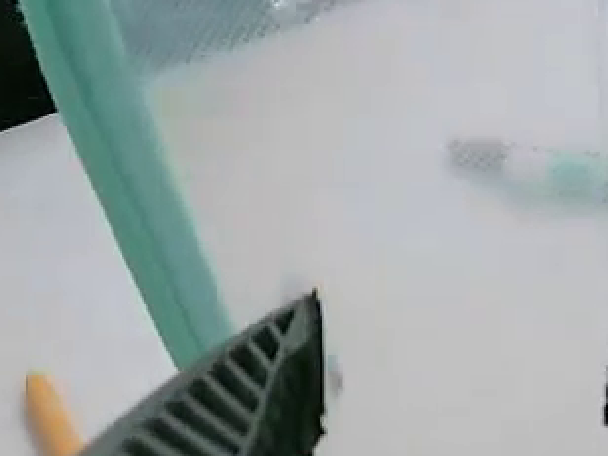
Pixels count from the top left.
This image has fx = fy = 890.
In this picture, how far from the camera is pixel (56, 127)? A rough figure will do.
50 centimetres.
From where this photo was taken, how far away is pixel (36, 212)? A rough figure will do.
45 centimetres.
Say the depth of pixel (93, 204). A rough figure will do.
44 centimetres.
